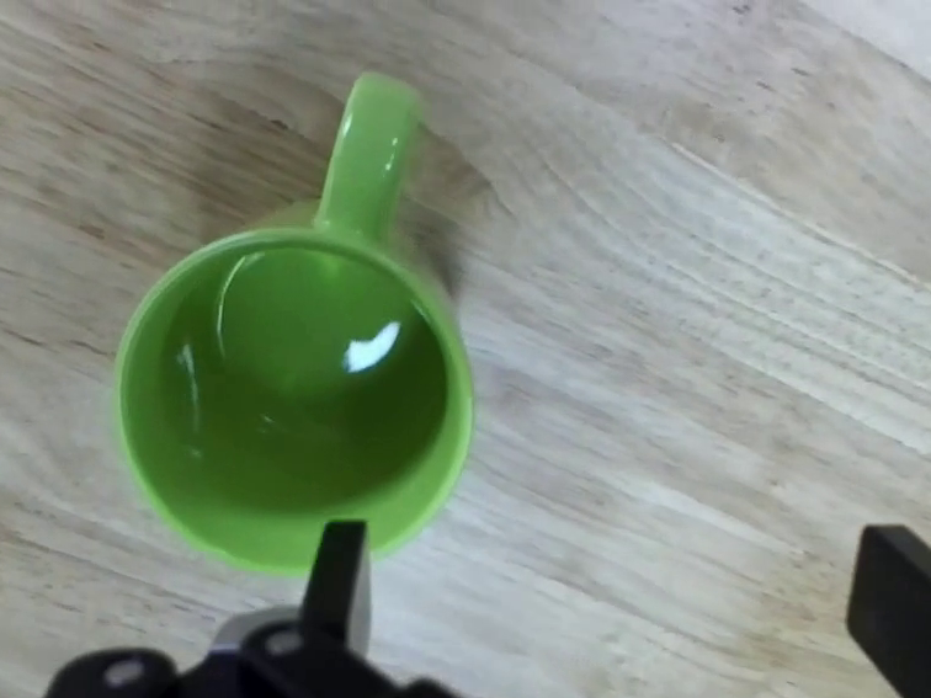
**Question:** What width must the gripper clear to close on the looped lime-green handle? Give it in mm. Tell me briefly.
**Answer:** Around 17 mm, I'd say.

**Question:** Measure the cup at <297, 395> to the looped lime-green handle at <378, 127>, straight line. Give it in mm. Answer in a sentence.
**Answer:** I'd say 115 mm.

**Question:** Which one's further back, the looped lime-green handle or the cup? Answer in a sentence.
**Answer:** The cup is more distant.

